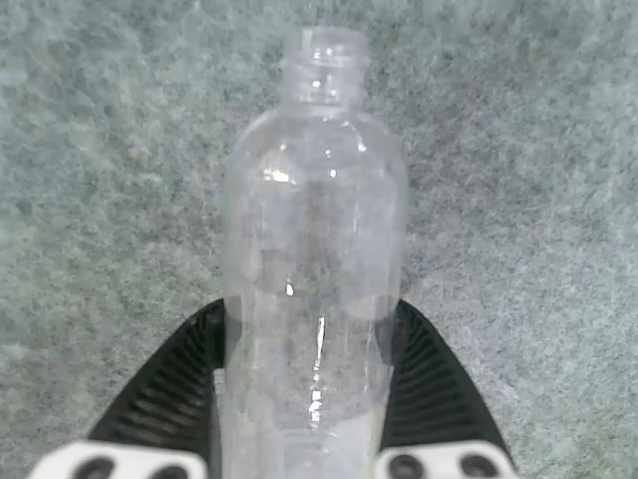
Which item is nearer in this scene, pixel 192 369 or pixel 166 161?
pixel 192 369

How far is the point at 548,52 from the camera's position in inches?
5.72

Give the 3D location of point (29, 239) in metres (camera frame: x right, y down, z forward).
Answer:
(-0.093, 0.000, 0.140)

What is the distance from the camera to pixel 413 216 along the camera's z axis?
0.512 feet

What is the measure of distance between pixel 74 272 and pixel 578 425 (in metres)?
0.206

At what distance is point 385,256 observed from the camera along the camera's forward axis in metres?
0.143

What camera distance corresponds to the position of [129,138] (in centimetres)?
13.5

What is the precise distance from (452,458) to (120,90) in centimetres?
12.7

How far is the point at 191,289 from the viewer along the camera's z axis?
152 mm

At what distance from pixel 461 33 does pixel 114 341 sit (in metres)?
0.151

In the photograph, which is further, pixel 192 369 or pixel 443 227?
pixel 443 227

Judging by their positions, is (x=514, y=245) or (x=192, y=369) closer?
(x=192, y=369)

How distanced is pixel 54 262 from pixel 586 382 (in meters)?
0.206

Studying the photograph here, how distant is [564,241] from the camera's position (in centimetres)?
16.7

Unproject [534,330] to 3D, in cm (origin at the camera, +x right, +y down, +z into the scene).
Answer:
(8.1, 3.5, 17.7)

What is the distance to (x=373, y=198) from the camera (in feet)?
0.451

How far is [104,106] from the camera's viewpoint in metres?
0.132
